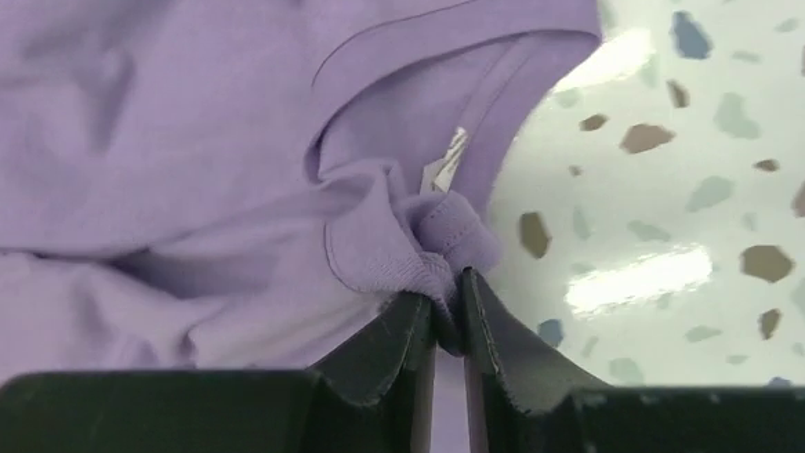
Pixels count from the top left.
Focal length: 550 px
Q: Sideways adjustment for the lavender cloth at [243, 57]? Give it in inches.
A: It's 3.5 in to the left.
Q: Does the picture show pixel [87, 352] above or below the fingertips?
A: Pixel [87, 352] appears below the fingertips in the picture.
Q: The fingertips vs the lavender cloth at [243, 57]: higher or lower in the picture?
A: In the picture, the fingertips appear lower than the lavender cloth at [243, 57].
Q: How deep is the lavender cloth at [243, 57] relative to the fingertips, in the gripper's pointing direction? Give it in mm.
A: Estimated 120 mm.
